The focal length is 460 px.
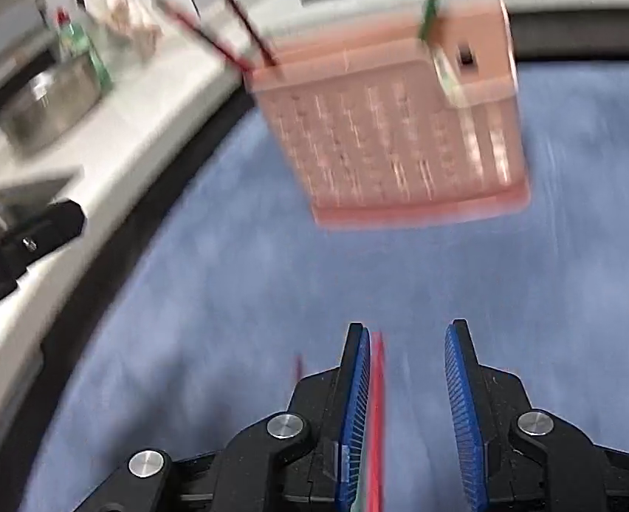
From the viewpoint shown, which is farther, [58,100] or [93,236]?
[58,100]

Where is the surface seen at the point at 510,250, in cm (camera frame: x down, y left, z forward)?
(-0.3, -13.8, 30.3)

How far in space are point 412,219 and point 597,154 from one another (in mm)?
170

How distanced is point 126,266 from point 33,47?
78.4 cm

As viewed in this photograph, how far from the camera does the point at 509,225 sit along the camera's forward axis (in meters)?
0.318

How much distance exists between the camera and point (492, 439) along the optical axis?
0.243ft

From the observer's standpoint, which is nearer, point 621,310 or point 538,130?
point 621,310

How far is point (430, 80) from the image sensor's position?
0.858 feet

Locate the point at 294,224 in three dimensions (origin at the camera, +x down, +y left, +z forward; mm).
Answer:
(-29, 19, 416)

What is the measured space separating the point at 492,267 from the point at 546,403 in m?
0.108

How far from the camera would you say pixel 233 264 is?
1.361 ft

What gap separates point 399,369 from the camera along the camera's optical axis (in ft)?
0.919

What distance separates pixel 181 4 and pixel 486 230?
74.9cm

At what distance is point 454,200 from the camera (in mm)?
335

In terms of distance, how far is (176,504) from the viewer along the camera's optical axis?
0.071m

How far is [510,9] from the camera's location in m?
0.547

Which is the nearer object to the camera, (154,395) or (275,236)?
(154,395)

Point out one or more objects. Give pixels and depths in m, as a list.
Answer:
- red chopstick (375, 468): 0.242 m
